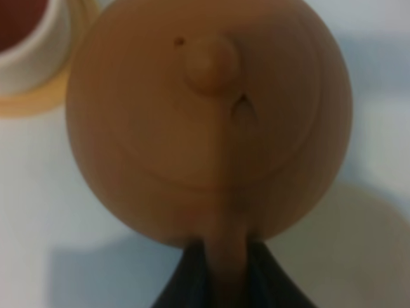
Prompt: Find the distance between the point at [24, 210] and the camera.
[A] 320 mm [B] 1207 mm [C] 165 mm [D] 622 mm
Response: [C]

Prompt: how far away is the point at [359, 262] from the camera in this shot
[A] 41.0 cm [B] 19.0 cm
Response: [B]

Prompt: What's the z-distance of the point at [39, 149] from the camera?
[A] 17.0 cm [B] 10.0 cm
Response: [A]

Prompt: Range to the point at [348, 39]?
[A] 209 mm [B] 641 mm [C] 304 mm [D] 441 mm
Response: [A]

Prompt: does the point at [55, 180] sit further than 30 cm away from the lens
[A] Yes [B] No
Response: [B]

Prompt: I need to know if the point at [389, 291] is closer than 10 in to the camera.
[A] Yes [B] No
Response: [A]

